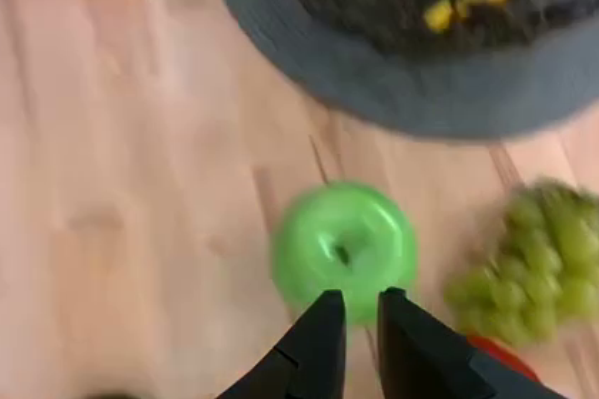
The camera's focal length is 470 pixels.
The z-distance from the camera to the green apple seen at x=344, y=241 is 23.6 cm.
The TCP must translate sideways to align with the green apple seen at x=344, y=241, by 0.2 cm to the left.
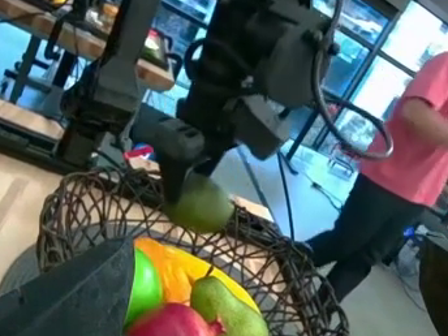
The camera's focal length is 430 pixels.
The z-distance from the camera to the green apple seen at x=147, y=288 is 37.7 cm.
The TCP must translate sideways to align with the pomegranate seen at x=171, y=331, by 6.9 cm to the left.
